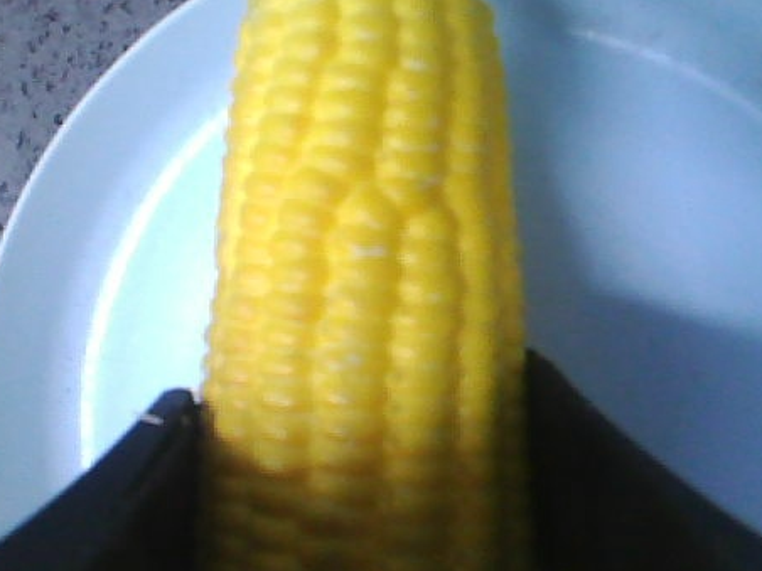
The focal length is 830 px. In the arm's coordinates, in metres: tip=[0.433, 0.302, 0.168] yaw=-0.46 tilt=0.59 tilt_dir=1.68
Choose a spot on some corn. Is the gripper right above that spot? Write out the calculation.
Corn: at (364, 516)
Going straight down, the gripper lands at: (371, 447)
Error right in the picture ≈ 0.005 m
Error up in the picture ≈ -0.005 m
Picture right, in the arm's axes = (cos(yaw), sin(yaw)) = (cos(-0.46), sin(-0.46)) = (0.896, -0.444)
Picture up, in the arm's axes = (-sin(yaw), cos(yaw)) = (0.444, 0.896)
Move = error right · picture right + error up · picture up = 0.005 · (0.896, -0.444) + (-0.005) · (0.444, 0.896) = (0.002, -0.007) m
Target = tip + move = (0.433, 0.302) + (0.002, -0.007) = (0.435, 0.295) m
Distance to move = √(0.002² + (-0.007)²) = 0.007 m
Lined up (within 0.02 m)? 0.007 < 0.02, so yes
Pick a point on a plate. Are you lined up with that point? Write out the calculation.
Plate: at (705, 113)
Going straight down, the gripper lands at: (371, 447)
Error right in the picture ≈ 0.048 m
Error up in the picture ≈ 0.050 m
Picture right, in the arm's axes = (cos(yaw), sin(yaw)) = (cos(-0.46), sin(-0.46)) = (0.896, -0.444)
Picture up, in the arm's axes = (-sin(yaw), cos(yaw)) = (0.444, 0.896)
Move = error right · picture right + error up · picture up = 0.048 · (0.896, -0.444) + 0.050 · (0.444, 0.896) = (0.065, 0.023) m
Target = tip + move = (0.433, 0.302) + (0.065, 0.023) = (0.498, 0.325) m
Distance to move = √(0.065² + 0.023²) = 0.069 m
Lined up (within 0.02 m)? 0.069 ≥ 0.02, so no
